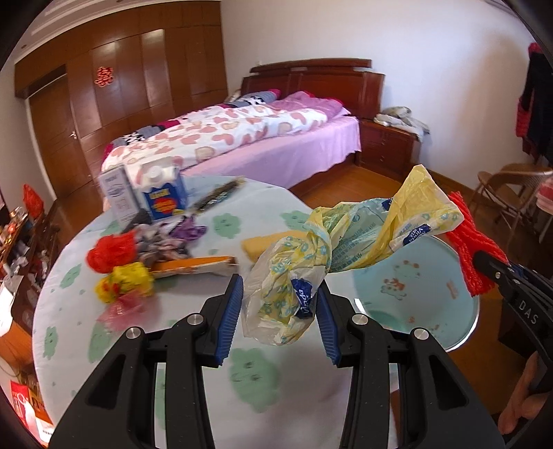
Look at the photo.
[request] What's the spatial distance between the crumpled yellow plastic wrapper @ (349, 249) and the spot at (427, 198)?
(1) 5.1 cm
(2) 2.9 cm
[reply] 1
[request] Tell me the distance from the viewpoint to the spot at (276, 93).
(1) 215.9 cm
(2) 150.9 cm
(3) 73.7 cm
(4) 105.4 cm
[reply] 1
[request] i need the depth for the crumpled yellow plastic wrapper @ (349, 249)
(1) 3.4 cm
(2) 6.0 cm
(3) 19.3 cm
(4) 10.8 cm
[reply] 4
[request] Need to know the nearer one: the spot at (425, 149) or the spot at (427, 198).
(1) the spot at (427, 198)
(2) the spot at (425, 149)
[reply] 1
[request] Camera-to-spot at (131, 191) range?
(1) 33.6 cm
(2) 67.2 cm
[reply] 1
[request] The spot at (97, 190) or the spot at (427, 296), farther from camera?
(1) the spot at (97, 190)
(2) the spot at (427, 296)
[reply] 1
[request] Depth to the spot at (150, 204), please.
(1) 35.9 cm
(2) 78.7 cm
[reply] 1
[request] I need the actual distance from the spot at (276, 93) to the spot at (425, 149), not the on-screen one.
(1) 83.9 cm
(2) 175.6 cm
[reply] 2
